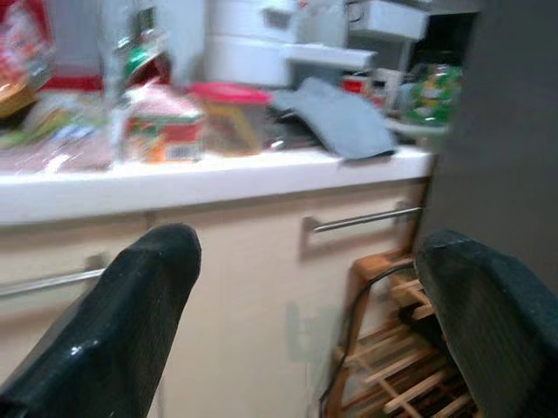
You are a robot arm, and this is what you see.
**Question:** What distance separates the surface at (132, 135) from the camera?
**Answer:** Maybe 33.9cm.

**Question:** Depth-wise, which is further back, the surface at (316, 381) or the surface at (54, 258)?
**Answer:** The surface at (316, 381) is further away.

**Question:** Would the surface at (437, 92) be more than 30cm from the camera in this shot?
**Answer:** yes

